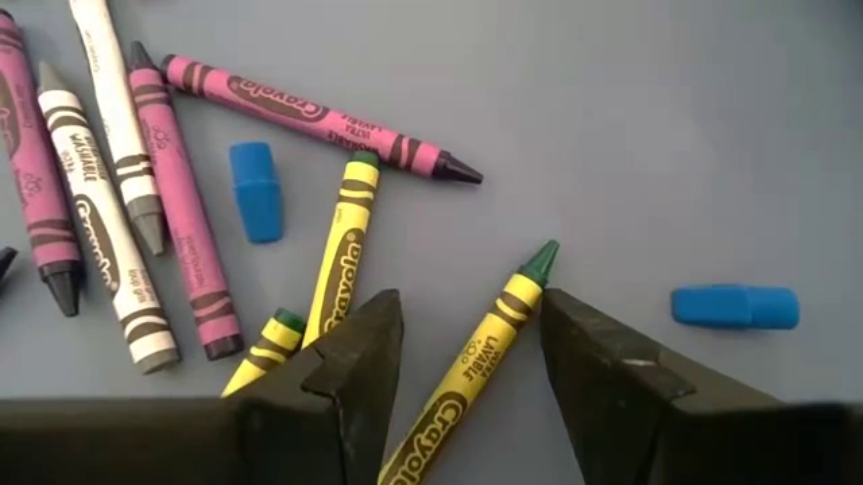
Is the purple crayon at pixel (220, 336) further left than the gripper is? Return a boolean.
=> True
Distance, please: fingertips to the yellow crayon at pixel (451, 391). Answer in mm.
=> 19
